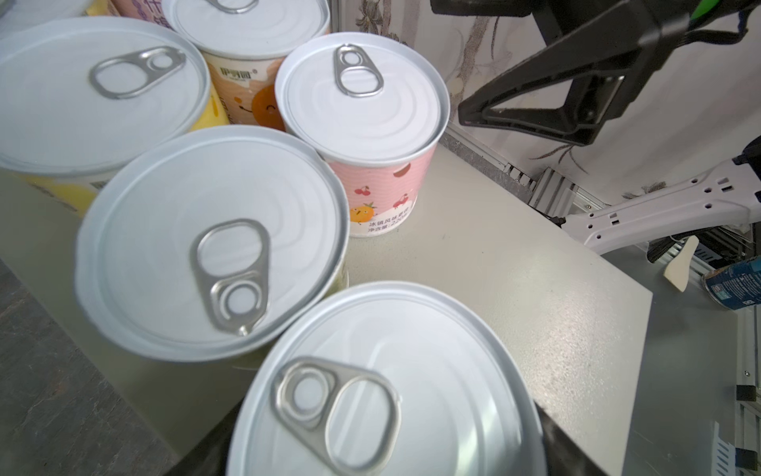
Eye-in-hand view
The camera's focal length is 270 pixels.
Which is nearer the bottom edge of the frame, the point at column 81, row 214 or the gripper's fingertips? the gripper's fingertips
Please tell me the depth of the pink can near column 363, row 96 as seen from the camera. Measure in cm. 11.5
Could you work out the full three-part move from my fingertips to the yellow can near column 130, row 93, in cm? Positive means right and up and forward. [-9.2, 8.8, 4.7]
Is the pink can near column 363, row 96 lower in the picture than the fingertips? no
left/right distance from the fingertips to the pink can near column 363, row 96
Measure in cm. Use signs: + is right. -1.0
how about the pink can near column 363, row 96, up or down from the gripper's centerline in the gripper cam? up
